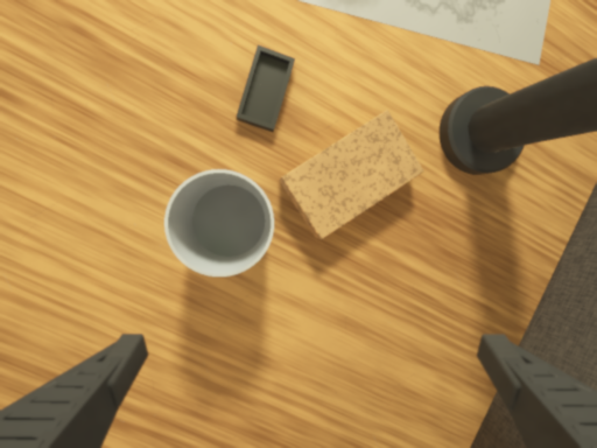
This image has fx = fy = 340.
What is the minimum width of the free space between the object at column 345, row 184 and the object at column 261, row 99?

4 cm

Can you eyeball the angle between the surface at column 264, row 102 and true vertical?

90 deg

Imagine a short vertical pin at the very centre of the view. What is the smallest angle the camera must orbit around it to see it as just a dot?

8 deg

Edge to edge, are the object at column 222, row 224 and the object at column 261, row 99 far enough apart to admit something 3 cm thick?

yes

